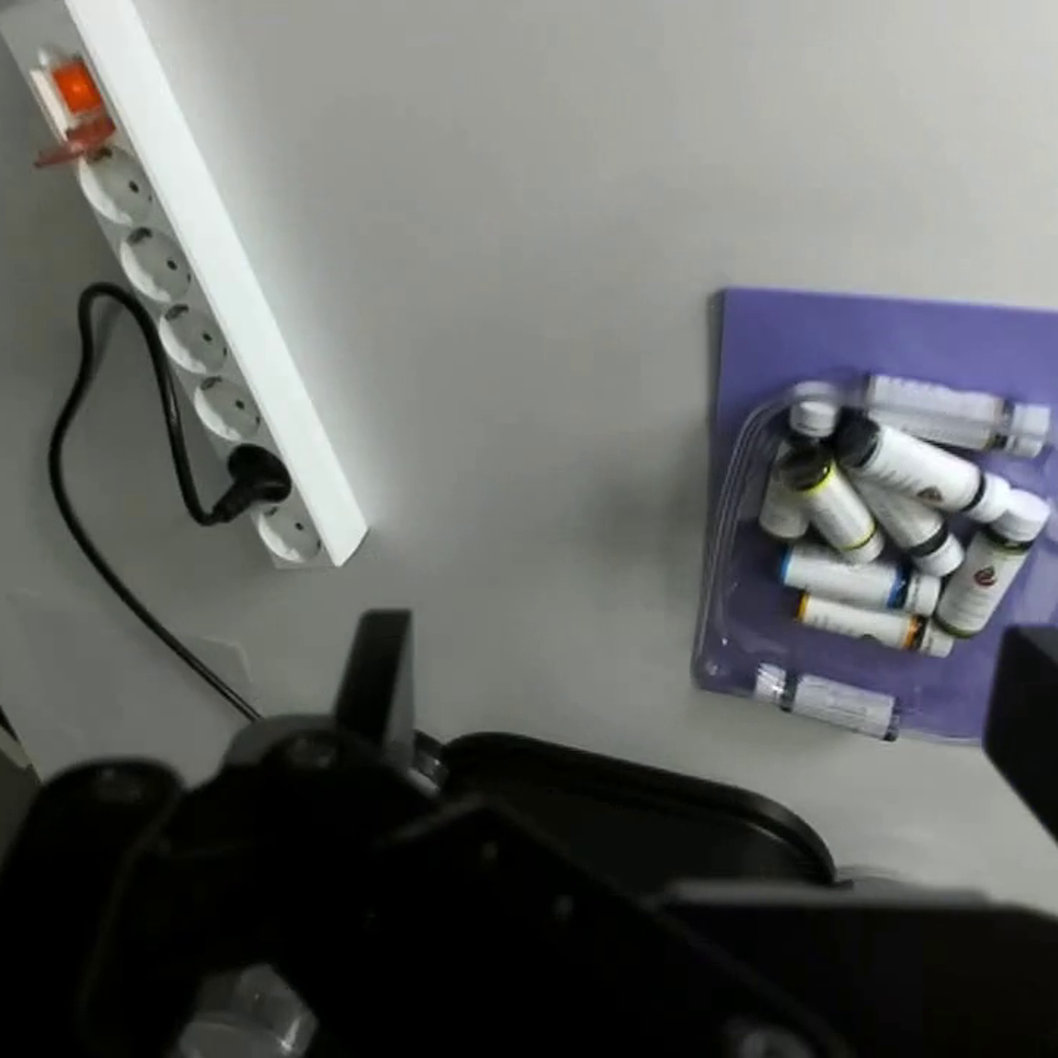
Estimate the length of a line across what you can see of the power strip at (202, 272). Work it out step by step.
Physical size ≈ 5.8 cm
Edges: (145, 299), (245, 253)
Size in pixels = √((245 − 145)² + (299 − 253)²) = 110 px
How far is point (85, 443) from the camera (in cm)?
69.1
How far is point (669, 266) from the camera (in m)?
0.493
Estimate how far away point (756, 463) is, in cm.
53.5
